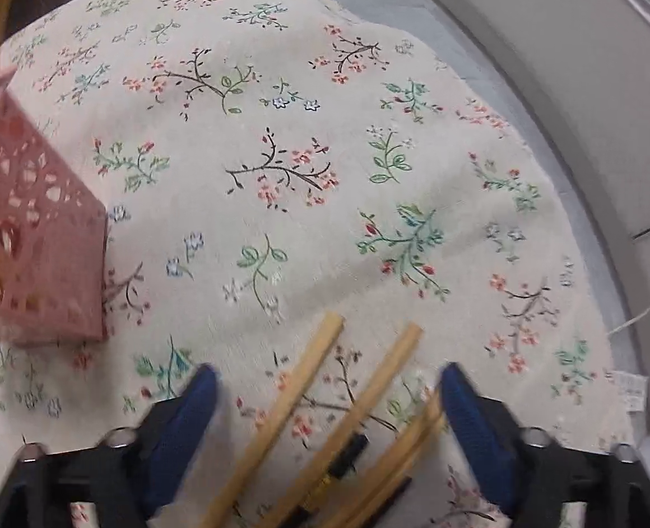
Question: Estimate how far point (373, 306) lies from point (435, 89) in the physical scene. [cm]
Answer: 16.4 cm

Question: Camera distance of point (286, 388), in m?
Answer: 0.138 m

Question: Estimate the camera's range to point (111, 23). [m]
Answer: 0.193 m

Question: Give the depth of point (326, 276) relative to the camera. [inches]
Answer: 6.2 in

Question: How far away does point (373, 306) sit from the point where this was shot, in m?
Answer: 0.157 m

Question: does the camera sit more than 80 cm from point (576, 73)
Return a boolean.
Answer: false

